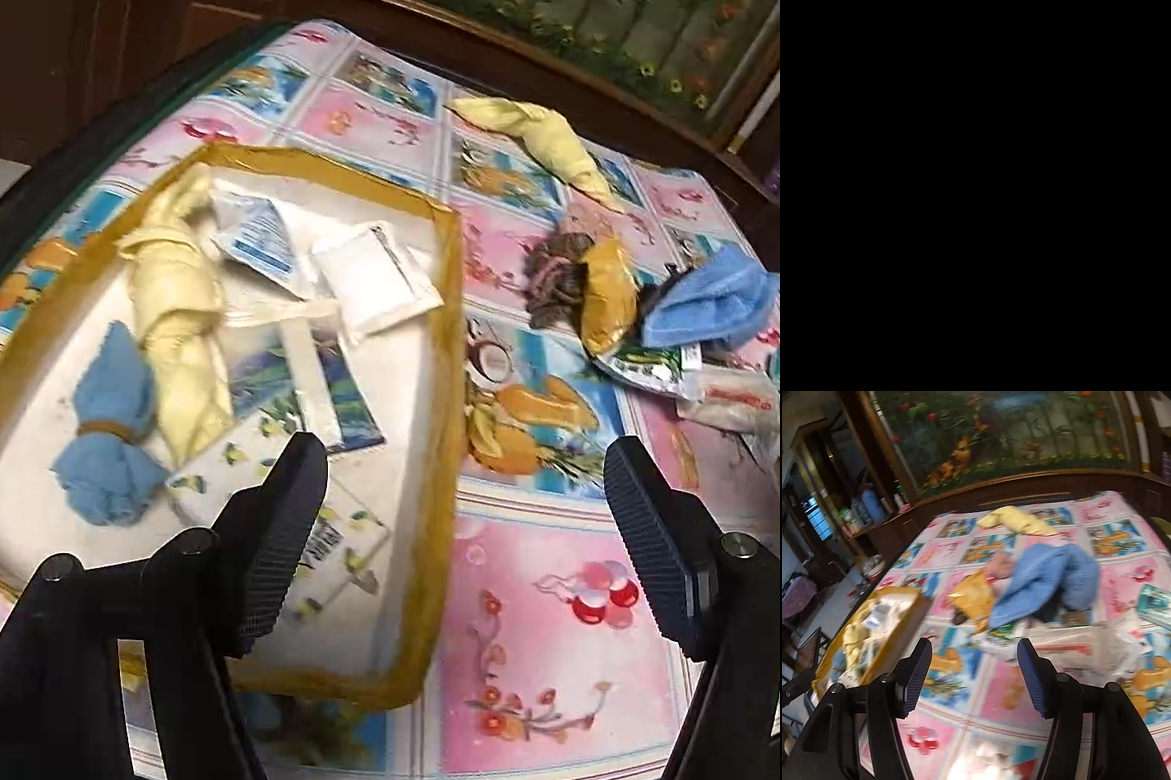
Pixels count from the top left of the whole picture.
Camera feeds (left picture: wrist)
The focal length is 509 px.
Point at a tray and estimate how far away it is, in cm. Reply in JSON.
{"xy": [446, 359], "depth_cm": 24.3}
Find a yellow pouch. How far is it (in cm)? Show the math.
Pixel: (610, 293)
Opposite edges: (609, 235), (609, 354)
Size in the image = 354 - 235 = 119 px
Physical size ≈ 8.5 cm
Depth = focal length * physical size / size in the image = 509 * 8.5 / 119 = 36.4 cm
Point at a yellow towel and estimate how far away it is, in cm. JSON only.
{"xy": [544, 138], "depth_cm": 55.1}
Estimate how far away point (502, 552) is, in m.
0.222
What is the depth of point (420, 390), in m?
0.267
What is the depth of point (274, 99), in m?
0.420
